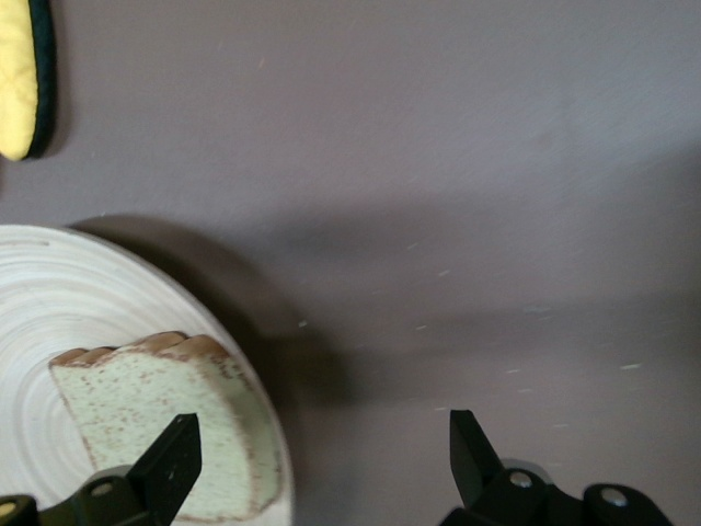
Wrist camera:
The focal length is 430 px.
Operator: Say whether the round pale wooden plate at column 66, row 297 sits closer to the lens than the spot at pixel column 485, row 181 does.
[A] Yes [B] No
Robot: [B]
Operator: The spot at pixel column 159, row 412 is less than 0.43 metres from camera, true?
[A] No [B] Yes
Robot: [B]
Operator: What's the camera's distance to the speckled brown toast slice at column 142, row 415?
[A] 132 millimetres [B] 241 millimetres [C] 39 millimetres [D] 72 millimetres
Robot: [B]
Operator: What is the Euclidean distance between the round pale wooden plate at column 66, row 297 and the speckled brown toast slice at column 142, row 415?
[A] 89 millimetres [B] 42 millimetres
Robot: [A]
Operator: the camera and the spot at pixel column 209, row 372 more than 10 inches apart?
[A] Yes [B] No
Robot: [B]
